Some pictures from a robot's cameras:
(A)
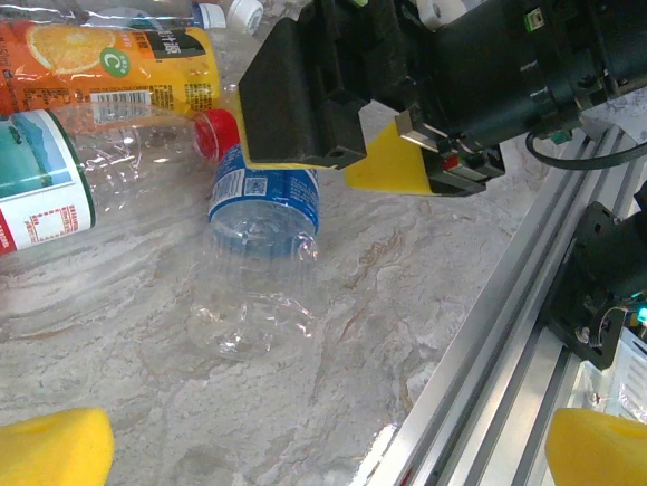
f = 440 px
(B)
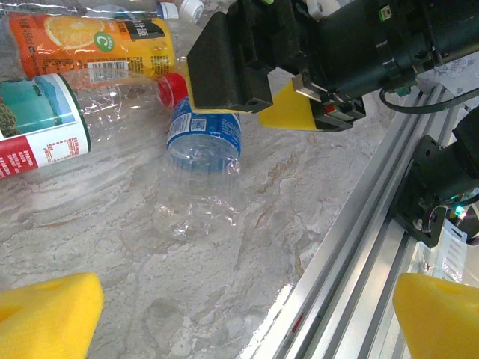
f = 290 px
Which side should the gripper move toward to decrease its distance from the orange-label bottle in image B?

left

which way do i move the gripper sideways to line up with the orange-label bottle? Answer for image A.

left

